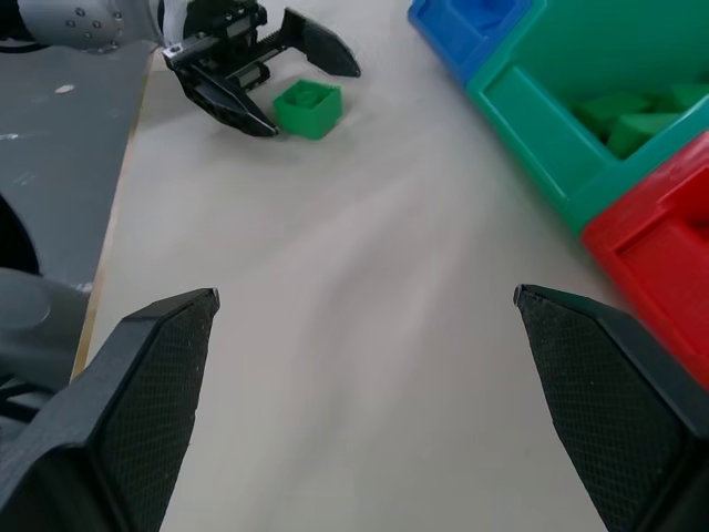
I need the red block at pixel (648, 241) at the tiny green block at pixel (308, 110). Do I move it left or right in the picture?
Left

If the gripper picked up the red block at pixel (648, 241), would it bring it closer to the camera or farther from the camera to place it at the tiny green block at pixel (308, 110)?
Farther

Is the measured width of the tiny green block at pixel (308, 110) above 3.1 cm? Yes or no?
Yes

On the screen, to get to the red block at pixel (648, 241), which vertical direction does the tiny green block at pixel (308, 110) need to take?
Down

